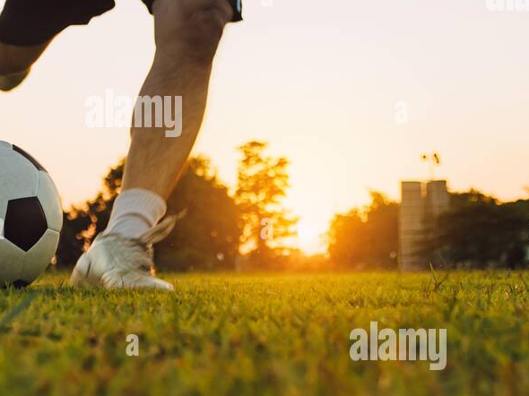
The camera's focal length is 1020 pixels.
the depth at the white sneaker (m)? I'd say 1.33 m.
